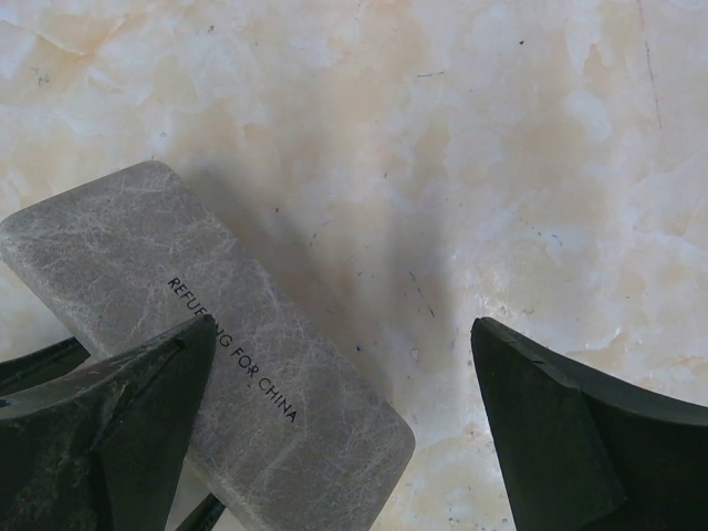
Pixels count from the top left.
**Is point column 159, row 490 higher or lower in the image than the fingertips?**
Lower.

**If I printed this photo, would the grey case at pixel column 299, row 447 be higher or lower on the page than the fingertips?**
Lower.

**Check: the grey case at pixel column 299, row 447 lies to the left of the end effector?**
Yes.

